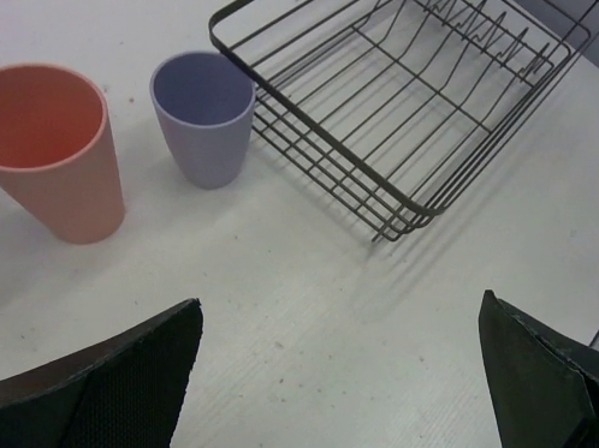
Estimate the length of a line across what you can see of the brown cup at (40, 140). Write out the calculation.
Real span ≈ 12.5 cm
Edge pixels: (29, 65), (56, 236)
Span in the image = √((56 − 29)² + (236 − 65)²) = 173 px
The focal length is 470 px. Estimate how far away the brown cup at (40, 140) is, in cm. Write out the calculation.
Distance from the camera = focal length × real span ÷ span in the image = 470 × 12.5 ÷ 173 = 34.0 cm
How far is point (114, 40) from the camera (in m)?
0.483
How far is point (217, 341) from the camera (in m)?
0.379
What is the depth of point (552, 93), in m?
0.614
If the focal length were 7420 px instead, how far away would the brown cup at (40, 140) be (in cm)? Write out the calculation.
Distance from the camera = focal length × real span ÷ span in the image = 7420 × 12.5 ÷ 173 = 536.1 cm
